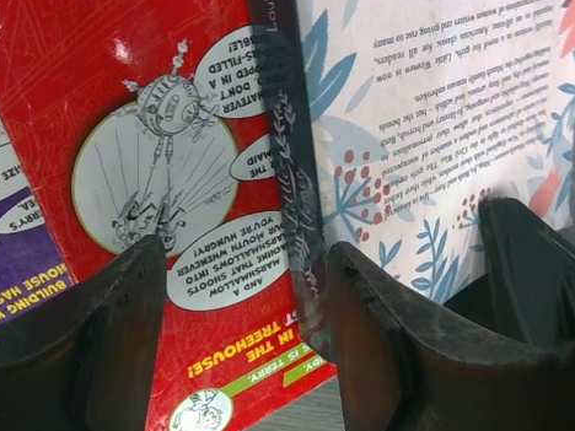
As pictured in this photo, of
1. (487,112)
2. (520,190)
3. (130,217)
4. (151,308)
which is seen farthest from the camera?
(520,190)

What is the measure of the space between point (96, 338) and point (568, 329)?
169 mm

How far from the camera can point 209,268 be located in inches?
6.36

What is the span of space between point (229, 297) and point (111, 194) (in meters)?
0.052

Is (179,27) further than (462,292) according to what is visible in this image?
No

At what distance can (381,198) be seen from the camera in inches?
6.12

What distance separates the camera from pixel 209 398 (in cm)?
18.2

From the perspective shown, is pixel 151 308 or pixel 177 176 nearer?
pixel 151 308

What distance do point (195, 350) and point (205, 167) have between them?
0.204 feet

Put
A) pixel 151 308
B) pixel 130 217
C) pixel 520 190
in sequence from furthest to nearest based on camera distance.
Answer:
pixel 520 190 → pixel 130 217 → pixel 151 308

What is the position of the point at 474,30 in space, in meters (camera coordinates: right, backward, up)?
(0.055, -0.157, 0.055)

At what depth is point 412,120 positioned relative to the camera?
0.153 m

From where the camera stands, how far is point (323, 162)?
0.461 feet

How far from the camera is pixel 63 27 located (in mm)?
119

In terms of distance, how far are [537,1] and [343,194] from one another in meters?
0.093

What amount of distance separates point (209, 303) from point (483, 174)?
100 mm

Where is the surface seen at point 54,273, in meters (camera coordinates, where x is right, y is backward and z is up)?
(-0.075, -0.166, -0.018)

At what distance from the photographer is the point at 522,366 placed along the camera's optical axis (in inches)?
1.79

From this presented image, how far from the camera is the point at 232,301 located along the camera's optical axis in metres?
0.170

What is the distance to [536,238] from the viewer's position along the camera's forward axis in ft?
0.621

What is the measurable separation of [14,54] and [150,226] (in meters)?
0.057

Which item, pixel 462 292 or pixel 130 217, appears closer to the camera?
pixel 130 217

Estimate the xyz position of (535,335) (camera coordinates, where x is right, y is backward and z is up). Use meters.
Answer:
(0.083, -0.186, -0.040)
